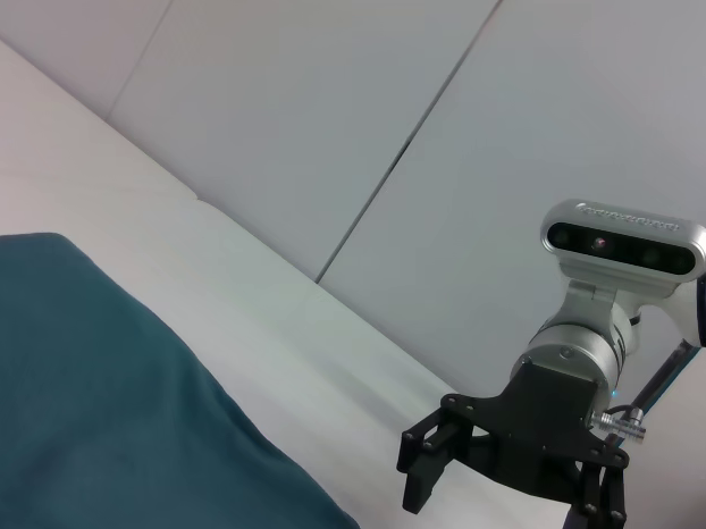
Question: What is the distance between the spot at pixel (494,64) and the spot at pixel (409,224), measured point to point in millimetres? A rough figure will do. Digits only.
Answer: 211

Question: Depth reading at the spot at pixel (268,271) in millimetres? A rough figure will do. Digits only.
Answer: 799

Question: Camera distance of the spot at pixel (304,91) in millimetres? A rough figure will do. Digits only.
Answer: 882

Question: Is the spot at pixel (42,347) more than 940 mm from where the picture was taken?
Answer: No.

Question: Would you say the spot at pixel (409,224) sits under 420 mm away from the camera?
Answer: No.

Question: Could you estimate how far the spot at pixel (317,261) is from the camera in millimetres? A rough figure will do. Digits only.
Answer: 898

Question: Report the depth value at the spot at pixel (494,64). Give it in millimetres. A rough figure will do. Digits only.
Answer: 815

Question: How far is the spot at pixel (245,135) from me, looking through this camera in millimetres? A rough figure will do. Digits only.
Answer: 911

